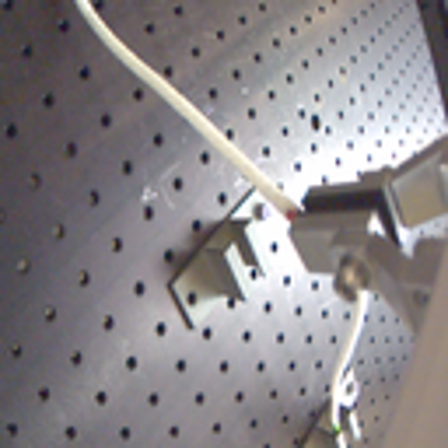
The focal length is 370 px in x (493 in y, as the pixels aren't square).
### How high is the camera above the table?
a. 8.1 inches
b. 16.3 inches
a

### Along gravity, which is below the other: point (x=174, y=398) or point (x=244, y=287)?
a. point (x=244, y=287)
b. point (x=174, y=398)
b

